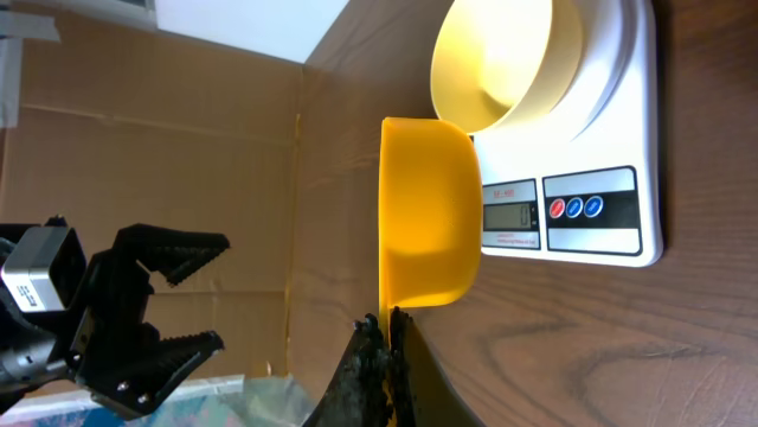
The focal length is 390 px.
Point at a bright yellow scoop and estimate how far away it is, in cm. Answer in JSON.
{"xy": [430, 182], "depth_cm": 10.4}
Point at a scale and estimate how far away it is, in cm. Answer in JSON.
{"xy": [566, 165], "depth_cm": 27.0}
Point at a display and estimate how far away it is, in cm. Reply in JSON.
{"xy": [506, 217], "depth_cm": 32.2}
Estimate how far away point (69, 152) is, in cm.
79.4
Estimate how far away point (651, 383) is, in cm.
23.2
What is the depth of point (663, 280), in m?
0.230
